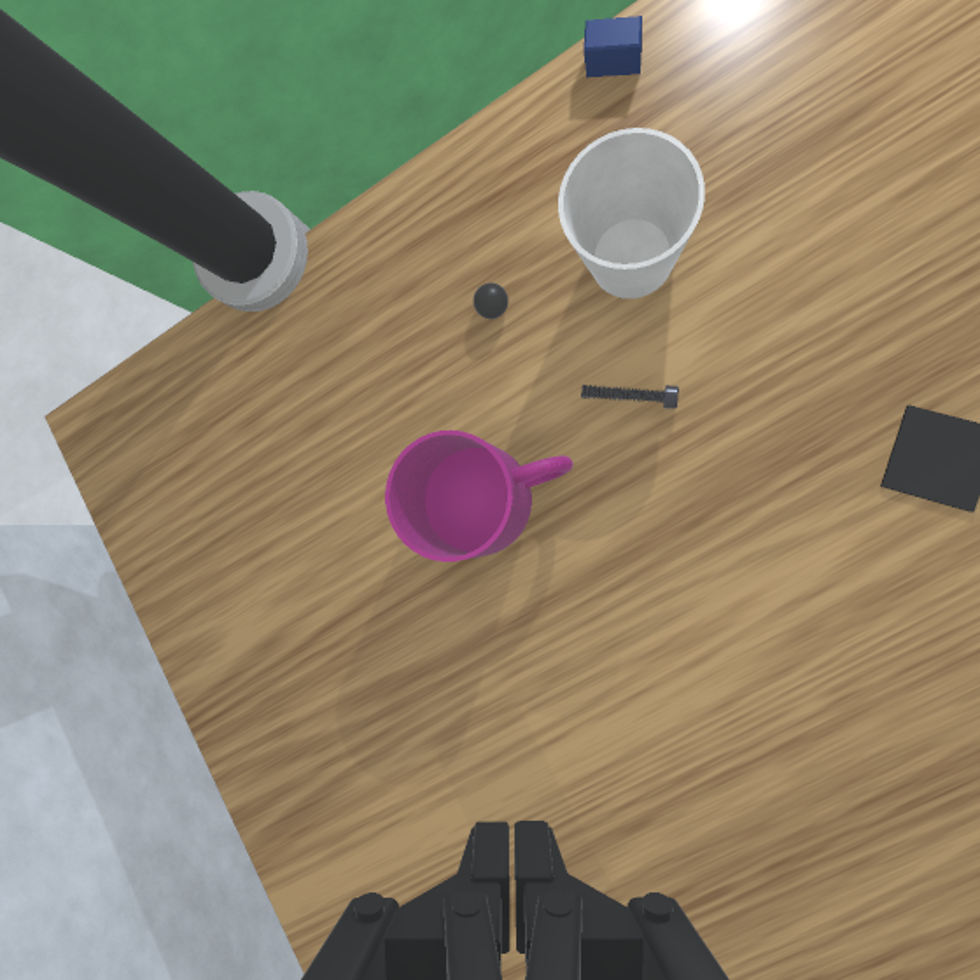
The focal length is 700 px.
Aligning the TCP with the tile at (937, 459) requires a shift to the right.
The along-axis distance from the fingertips to the ball at (490, 300) works out to 38.8 cm.
By my estimate, the bolt at (637, 394) is 47.8 cm from the camera.
